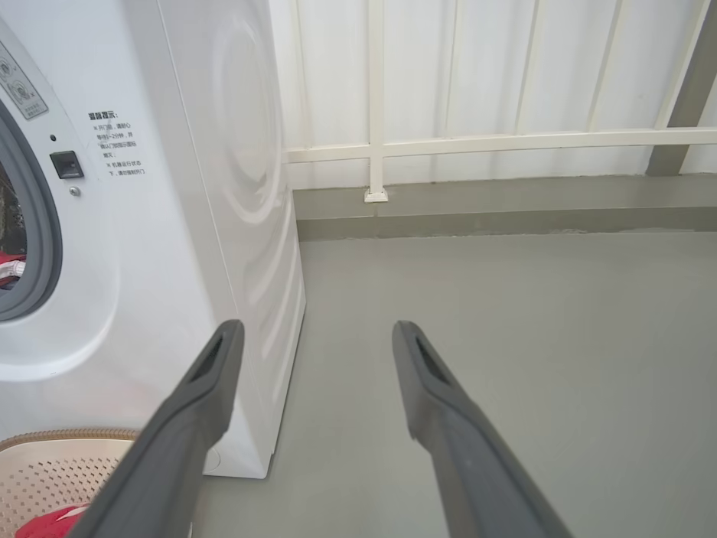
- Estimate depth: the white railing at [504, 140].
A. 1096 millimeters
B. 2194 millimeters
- A.
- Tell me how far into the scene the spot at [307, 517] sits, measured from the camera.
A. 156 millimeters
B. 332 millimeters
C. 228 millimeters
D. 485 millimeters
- D.
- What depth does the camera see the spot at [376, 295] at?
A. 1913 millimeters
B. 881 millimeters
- B.
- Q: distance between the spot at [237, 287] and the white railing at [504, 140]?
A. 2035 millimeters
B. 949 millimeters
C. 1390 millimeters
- B.
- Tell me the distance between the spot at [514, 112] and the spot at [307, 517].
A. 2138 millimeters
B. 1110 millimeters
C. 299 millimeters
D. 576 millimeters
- B.
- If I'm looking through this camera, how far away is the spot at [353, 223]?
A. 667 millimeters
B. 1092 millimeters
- B.
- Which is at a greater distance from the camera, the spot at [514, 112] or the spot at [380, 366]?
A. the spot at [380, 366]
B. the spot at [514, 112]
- B.
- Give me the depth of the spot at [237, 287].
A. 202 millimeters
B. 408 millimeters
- B.
